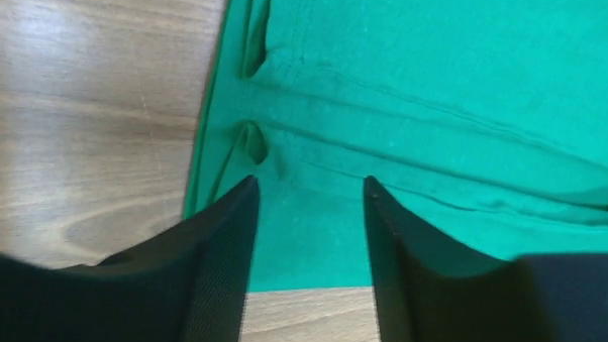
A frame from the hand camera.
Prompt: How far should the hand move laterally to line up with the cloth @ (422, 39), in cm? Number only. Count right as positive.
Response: 6

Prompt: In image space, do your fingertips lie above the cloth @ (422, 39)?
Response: no

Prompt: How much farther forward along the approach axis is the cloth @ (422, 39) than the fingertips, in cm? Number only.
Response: 9

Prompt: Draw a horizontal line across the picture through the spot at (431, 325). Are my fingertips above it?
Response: yes

